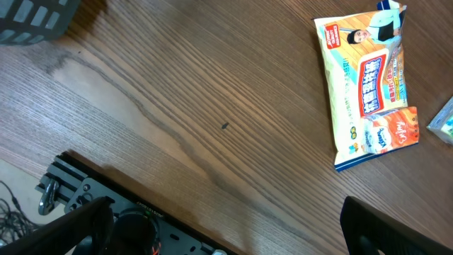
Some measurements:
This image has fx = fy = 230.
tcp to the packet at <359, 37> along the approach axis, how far approx. 9.3 inches
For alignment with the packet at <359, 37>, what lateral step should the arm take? 6.6 inches to the right
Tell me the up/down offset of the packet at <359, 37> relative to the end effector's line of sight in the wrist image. 1.9 inches up
